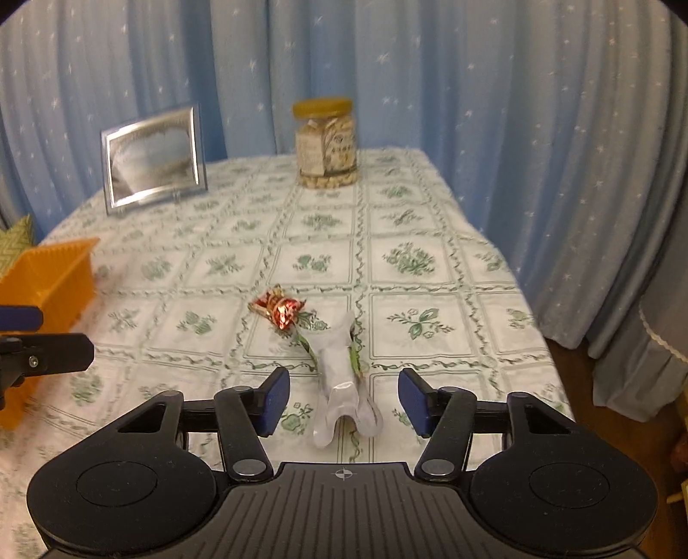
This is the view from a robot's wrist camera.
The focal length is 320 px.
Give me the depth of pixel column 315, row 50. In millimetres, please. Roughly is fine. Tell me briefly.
Somewhere near 578 mm.

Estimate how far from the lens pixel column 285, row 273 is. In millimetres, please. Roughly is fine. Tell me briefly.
Its depth is about 326 mm.

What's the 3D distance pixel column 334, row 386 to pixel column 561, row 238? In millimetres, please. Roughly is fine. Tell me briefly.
Best guess: 1062 mm.

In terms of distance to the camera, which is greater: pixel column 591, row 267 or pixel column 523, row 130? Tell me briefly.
Pixel column 591, row 267 lies farther out.

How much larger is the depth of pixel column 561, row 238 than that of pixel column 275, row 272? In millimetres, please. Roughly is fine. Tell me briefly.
Pixel column 561, row 238 is farther by 571 mm.

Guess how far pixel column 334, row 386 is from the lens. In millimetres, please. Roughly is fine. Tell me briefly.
I'd say 192 mm.

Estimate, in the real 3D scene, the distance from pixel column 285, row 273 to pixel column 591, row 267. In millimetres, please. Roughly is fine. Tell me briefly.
Just about 1103 mm.

